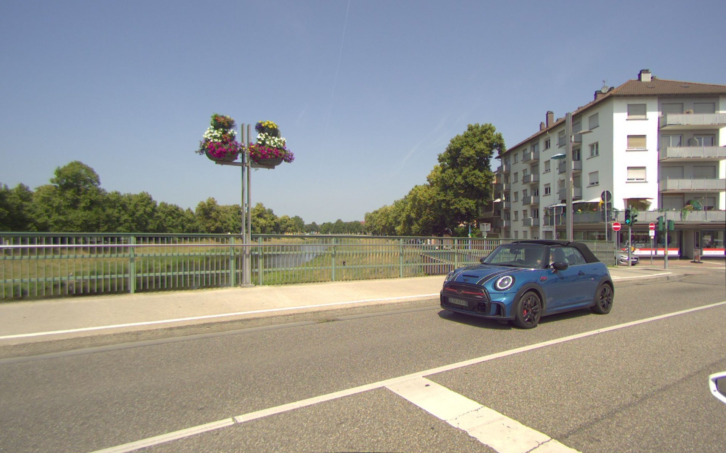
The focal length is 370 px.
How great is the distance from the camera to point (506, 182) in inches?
2332

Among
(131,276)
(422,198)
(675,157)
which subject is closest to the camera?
(131,276)

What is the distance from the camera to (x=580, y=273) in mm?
7091

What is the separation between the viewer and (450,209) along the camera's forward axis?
54207 mm

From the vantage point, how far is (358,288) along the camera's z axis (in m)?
9.22

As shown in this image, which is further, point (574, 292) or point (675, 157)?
point (675, 157)

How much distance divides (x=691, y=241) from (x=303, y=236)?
40.8 meters

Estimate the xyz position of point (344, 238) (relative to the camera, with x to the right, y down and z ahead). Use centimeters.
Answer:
(-64, 26, 1112)

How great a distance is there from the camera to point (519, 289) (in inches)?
251

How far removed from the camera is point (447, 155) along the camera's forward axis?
55.8m

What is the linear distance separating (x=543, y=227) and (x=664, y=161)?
1542 centimetres

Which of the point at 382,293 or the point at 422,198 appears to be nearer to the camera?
the point at 382,293

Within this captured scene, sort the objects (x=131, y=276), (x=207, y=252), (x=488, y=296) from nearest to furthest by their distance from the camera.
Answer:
(x=488, y=296)
(x=131, y=276)
(x=207, y=252)

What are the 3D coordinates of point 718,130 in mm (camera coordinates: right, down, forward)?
(32878, -8860, 34746)

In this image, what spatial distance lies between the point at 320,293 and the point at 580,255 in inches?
230

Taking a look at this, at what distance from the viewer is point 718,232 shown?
3482cm

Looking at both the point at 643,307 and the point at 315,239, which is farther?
the point at 315,239

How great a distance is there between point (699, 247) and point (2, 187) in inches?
4371

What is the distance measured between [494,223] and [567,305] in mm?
59075

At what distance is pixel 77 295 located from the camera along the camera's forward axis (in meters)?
7.49

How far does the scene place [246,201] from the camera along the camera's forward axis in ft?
31.1

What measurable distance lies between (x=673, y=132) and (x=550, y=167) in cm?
1257

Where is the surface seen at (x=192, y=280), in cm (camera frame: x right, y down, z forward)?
(-417, 118, 895)
